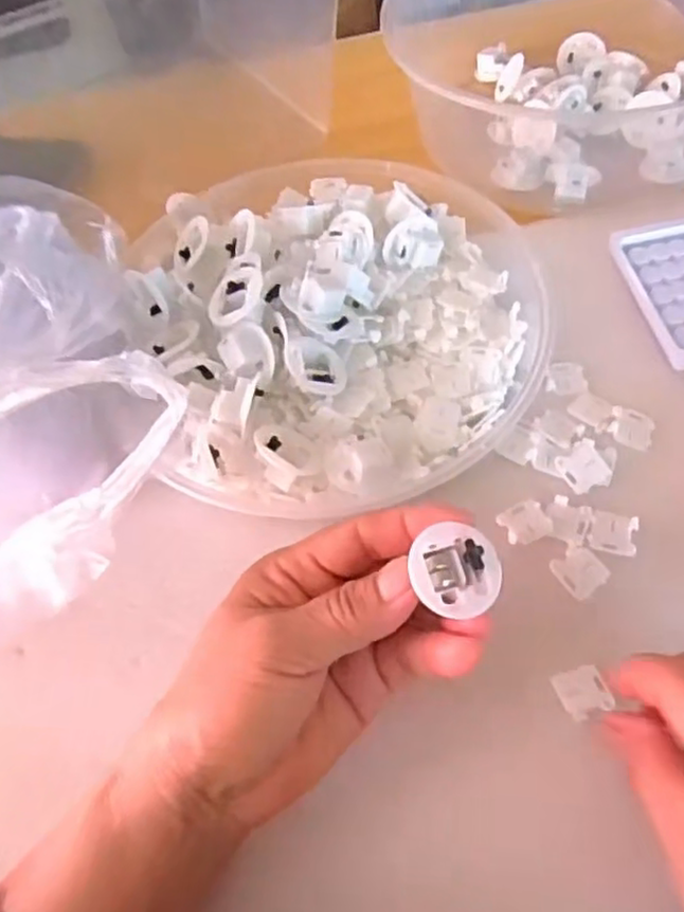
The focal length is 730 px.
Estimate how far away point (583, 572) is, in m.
0.323
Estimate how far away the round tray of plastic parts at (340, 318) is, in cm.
38.3
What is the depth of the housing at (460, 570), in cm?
25.2
